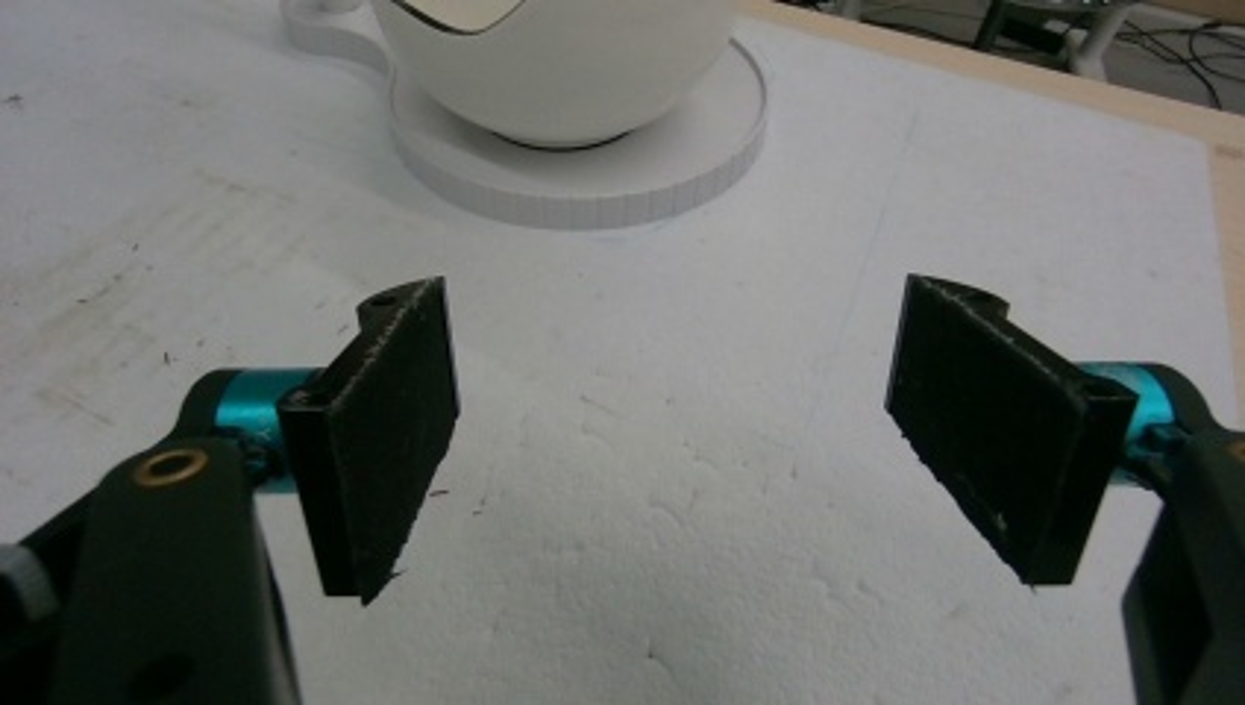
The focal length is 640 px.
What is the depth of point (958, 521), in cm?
17.3
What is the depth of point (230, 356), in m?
0.200
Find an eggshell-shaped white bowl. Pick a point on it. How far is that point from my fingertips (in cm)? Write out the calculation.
Where the fingertips would meet: at (672, 389), depth ≈ 11.2 cm
Eggshell-shaped white bowl: at (576, 69), depth ≈ 19.9 cm
Ahead = object depth - fingertip depth = 19.9 - 11.2 = 8.7 cm
Right of the fingertips ≈ -2.3 cm
Down from the fingertips ≈ -9.5 cm
Straight-line distance = √(ahead² + right² + down²) = √(8.7² + (-2.3)² + (-9.5)²) = 13.1 cm
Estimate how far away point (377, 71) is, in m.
0.306
